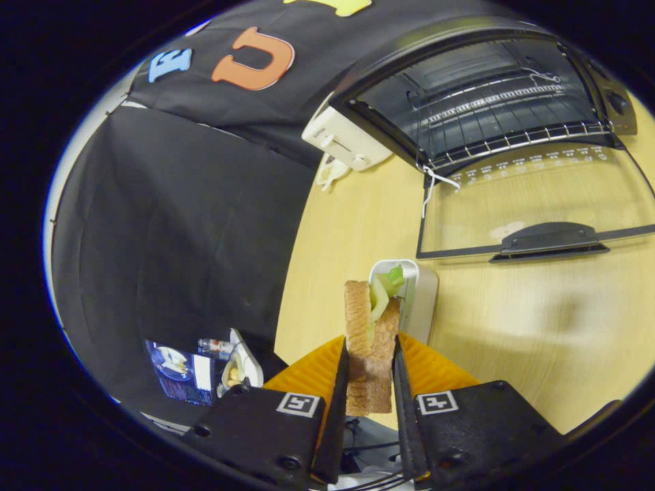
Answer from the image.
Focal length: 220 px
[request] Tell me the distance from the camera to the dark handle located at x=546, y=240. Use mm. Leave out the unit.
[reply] 112
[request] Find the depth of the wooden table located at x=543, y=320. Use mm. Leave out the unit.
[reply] 105
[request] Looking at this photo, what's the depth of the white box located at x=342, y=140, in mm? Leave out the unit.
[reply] 337
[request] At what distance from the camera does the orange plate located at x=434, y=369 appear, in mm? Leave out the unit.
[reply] 81
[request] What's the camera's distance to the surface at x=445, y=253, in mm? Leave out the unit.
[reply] 206
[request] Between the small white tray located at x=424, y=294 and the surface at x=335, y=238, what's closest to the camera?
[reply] small white tray located at x=424, y=294
